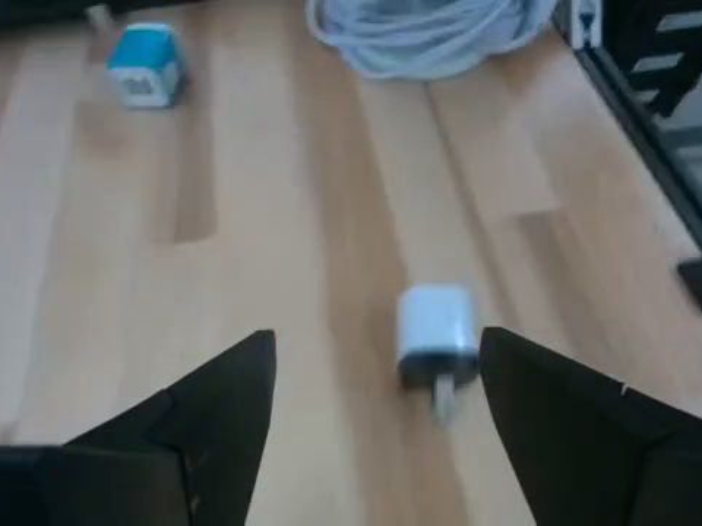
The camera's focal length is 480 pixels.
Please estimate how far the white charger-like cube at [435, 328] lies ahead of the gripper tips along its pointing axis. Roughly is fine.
about 6 centimeters
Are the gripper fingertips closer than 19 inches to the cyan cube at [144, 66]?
yes
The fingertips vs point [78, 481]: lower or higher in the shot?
higher
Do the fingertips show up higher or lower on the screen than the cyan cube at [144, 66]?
lower
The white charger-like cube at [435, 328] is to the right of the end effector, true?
yes
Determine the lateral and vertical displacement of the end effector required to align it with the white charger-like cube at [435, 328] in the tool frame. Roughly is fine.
right: 3 centimeters, then down: 3 centimeters
